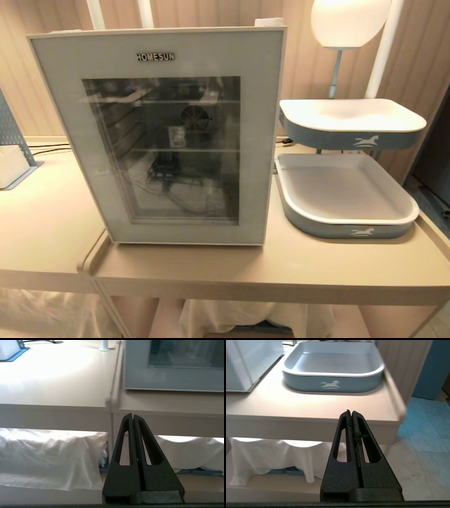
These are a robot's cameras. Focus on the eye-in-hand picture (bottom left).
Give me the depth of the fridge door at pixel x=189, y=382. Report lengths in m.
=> 0.423
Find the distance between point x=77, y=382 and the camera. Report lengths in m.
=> 0.514
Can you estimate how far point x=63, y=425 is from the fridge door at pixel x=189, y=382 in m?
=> 0.393
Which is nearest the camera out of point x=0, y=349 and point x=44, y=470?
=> point x=0, y=349
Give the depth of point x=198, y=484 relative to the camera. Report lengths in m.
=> 0.746
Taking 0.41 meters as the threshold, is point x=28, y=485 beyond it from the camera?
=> Yes.
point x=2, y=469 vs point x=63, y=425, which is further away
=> point x=2, y=469
